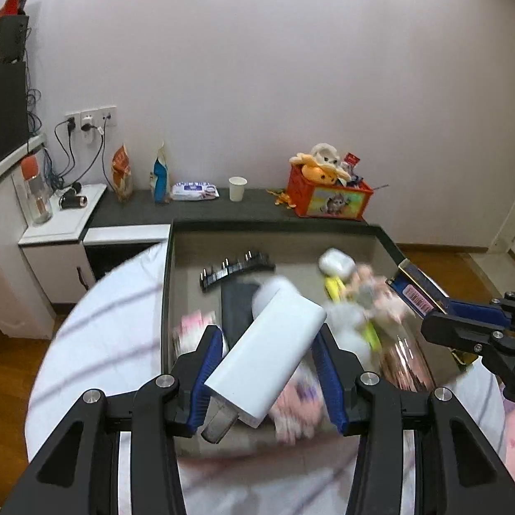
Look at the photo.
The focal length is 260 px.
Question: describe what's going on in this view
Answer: A black gripper with blue pads is holding a white rectangular device with a short connector over an open box of mixed items, including plush-looking toys. The box sits on a white marbled table, and a second gripper on the right holds a dark blue box-like item. Behind them is a dark counter against a plain wall, with a paper cup, some packets and a red container of toys on it.

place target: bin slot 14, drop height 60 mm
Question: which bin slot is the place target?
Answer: The place target is bin slot 14.

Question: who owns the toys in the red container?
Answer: Can't tell from a photo.

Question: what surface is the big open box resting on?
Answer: It's on a white table with grey marble-like veins.

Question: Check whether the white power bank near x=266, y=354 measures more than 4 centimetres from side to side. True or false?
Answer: false

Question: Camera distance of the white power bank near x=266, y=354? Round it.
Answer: around 8 centimetres

